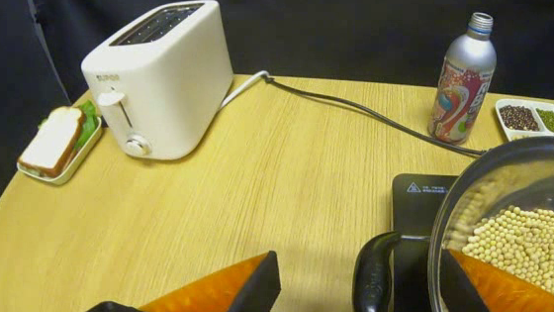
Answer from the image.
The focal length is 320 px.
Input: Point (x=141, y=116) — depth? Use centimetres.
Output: Close to 36.3 centimetres.
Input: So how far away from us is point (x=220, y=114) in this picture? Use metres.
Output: About 0.517 metres from the camera.
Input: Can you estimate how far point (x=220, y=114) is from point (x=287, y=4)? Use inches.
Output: approx 9.9 inches
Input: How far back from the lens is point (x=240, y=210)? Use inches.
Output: It's roughly 14.9 inches from the lens.
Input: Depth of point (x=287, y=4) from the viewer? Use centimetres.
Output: Close to 51.2 centimetres.
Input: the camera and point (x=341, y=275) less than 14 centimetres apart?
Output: No
